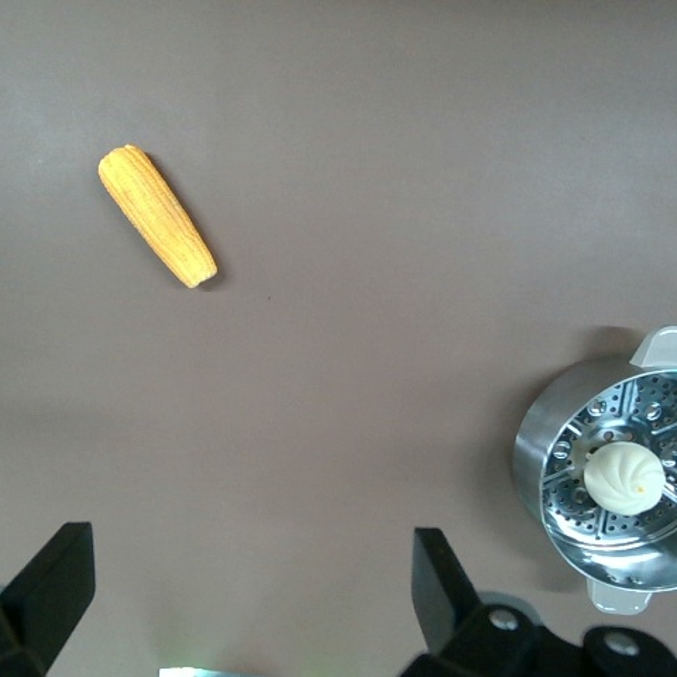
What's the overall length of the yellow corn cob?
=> around 0.151 m
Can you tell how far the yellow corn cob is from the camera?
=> around 0.528 m
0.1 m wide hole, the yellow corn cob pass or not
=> yes
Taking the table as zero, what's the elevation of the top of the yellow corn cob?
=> around 0.044 m
